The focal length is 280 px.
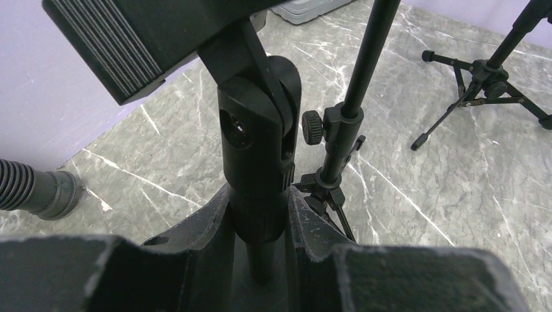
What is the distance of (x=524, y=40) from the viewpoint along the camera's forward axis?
485 mm

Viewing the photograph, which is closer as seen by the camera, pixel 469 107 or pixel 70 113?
pixel 70 113

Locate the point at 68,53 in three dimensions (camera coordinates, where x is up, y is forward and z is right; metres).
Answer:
(0.113, 0.300, -0.224)

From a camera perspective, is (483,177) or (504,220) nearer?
(504,220)

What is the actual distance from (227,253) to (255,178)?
31 mm

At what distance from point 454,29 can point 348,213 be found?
0.424 m

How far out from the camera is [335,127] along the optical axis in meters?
0.174

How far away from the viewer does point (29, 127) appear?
0.978ft

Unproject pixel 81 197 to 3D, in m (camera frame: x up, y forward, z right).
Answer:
(-0.045, 0.314, -0.220)

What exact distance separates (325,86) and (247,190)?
1.140ft

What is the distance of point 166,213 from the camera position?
30.3cm

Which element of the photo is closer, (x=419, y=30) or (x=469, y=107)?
(x=469, y=107)

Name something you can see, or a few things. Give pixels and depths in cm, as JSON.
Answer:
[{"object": "ribbed black clip", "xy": [130, 38], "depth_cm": 6.9}, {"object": "round-base stand", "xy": [257, 143], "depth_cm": 8.2}]

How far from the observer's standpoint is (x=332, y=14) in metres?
0.521

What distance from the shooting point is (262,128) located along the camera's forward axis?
0.079 metres

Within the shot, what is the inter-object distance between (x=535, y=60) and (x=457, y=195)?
1.049 ft

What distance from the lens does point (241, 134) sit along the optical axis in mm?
82

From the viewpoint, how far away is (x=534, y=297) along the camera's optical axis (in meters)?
0.257
